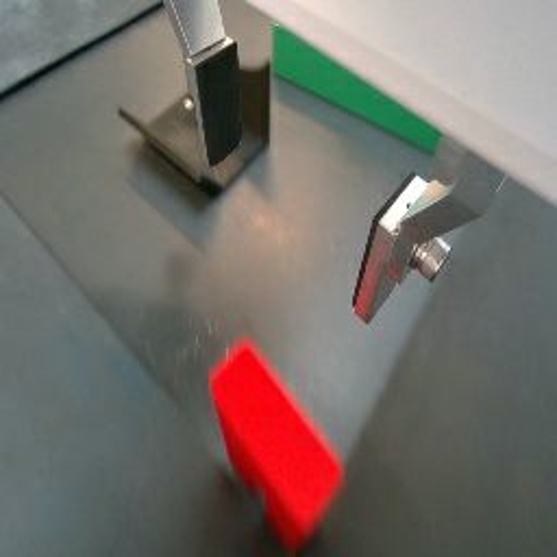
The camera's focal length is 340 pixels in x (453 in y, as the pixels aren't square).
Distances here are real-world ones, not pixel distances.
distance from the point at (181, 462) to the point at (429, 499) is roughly 0.14 meters
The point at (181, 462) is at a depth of 0.21 meters.
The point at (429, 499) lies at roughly 0.18 meters from the camera.
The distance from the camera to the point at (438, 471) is 0.18 meters.
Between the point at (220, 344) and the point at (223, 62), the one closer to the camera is the point at (223, 62).
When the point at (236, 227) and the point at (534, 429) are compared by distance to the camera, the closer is the point at (534, 429).
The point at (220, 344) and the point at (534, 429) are 0.20 meters apart.
